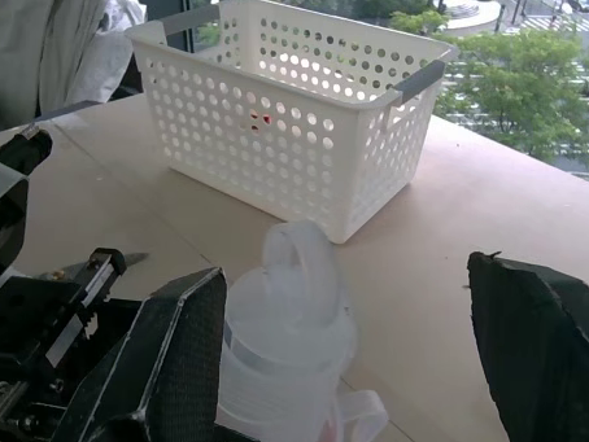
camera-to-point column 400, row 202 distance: 17.7 in
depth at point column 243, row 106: 15.8 in
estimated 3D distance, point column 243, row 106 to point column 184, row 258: 5.0 in
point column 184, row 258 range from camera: 15.5 in
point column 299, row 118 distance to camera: 14.5 in
